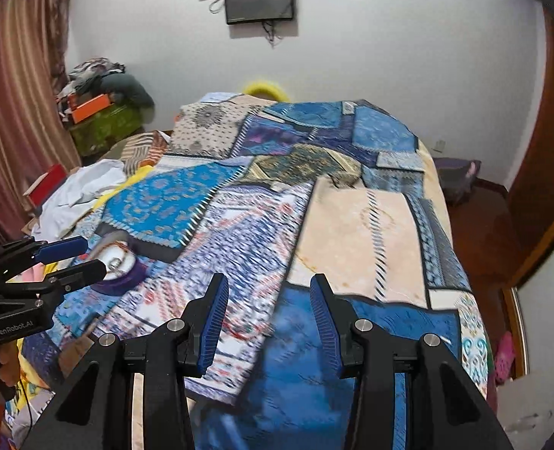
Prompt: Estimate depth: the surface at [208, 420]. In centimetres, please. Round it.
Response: 12 centimetres.

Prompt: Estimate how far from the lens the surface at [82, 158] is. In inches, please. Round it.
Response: 53 inches.

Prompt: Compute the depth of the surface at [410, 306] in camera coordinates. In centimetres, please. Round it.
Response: 21 centimetres.

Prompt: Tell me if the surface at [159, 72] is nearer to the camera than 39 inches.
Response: No.

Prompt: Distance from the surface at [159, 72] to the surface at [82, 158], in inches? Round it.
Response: 36 inches.

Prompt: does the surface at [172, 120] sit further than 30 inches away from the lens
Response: Yes.

